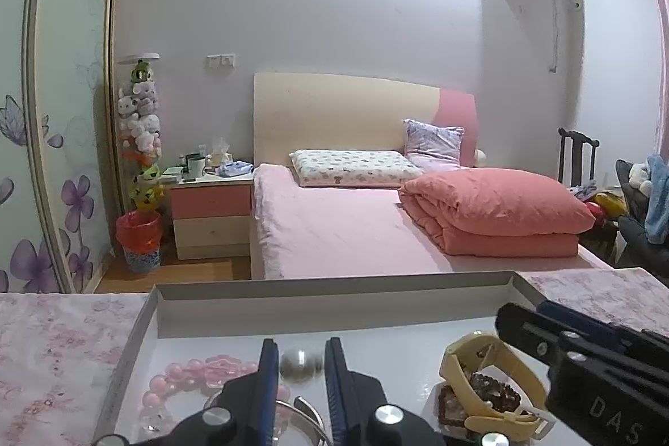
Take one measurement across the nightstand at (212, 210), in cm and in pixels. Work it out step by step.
Actual size ≈ 46.2 cm
Endpoints: (210, 174), (215, 258)
Size in the image = √((215 - 210)² + (258 - 174)²) = 84 px
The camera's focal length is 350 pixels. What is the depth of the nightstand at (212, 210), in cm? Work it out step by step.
Distance from the camera = focal length × actual size / size in the image = 350 × 46.2 / 84 = 192.5 cm
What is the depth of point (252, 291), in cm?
26.5
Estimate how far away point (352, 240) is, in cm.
116.5
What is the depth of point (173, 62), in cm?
168.7
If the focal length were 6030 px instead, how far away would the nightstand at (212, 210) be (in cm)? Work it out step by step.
Distance from the camera = focal length × actual size / size in the image = 6030 × 46.2 / 84 = 3316.5 cm
